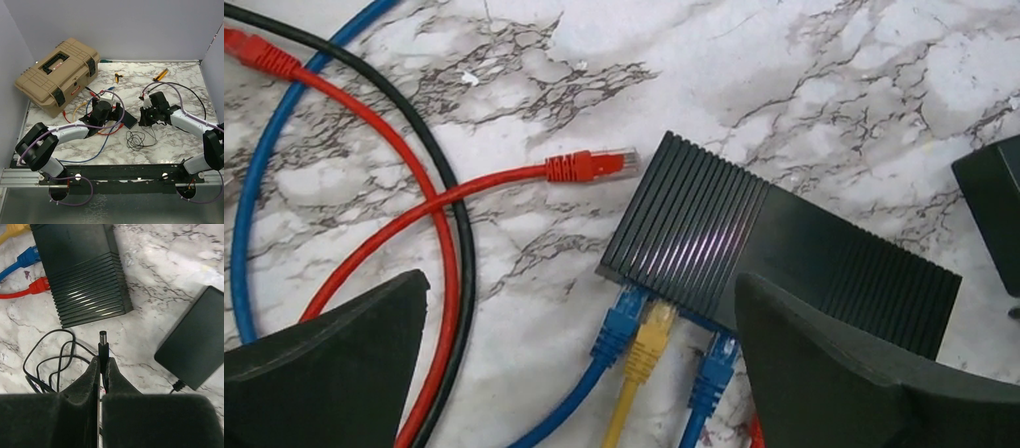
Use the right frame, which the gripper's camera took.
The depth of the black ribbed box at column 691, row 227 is 0.213 m.
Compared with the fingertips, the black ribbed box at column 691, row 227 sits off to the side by 0.043 m to the right.
